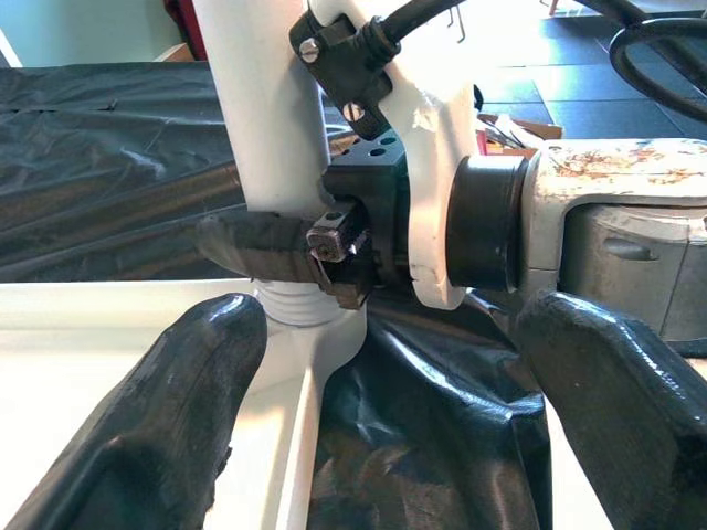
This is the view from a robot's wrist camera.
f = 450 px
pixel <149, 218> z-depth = 350 millimetres
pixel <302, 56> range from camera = 124 millimetres
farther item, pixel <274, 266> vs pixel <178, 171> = Pixel <178, 171>
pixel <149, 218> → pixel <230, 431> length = 310 millimetres
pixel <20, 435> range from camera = 191 millimetres
